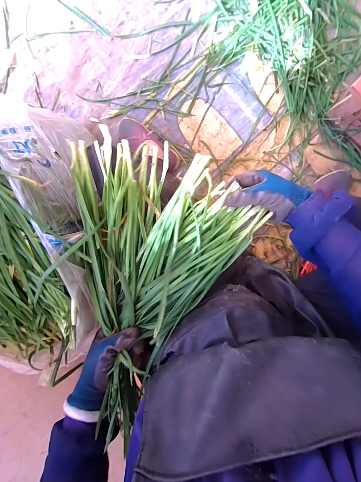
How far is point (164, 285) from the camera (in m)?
0.344
